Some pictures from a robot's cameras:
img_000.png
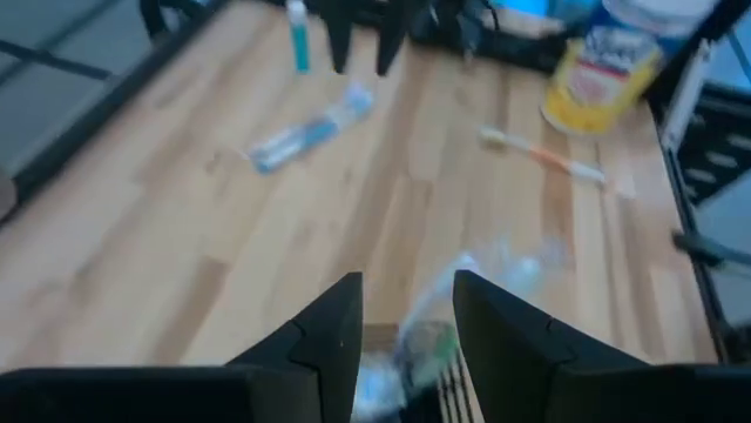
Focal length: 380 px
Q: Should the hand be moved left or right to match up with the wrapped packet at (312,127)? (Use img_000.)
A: Left
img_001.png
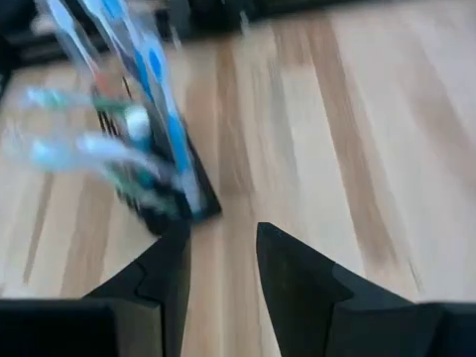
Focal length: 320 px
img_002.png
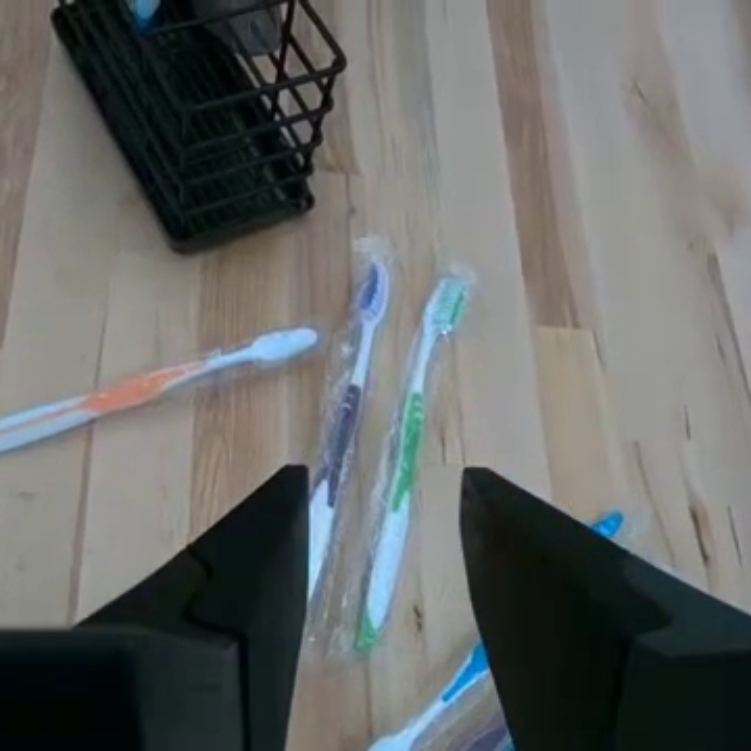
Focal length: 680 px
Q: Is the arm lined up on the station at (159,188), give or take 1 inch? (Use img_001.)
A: Nope
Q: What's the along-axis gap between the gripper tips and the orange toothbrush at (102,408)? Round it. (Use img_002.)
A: 7 inches
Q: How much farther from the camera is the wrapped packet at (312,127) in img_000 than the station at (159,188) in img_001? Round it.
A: 8 inches
